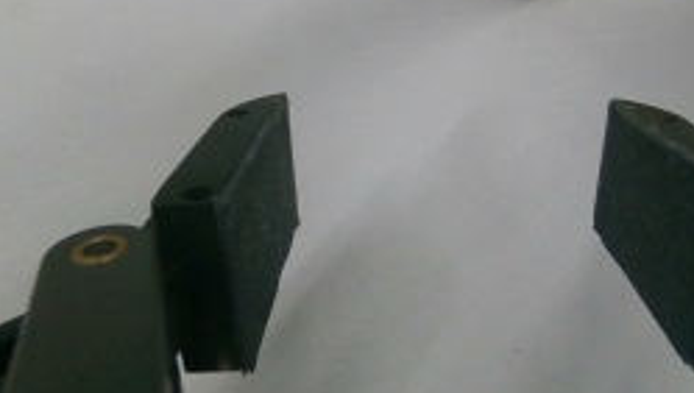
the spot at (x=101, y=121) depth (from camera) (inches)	5.8
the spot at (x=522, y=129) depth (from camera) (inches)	5.7
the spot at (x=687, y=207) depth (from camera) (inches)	3.1
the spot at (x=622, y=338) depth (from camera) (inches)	4.8
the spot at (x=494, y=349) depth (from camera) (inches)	4.8
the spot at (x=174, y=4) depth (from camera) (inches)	6.4
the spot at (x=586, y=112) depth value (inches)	5.8
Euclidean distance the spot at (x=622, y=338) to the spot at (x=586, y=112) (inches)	2.2
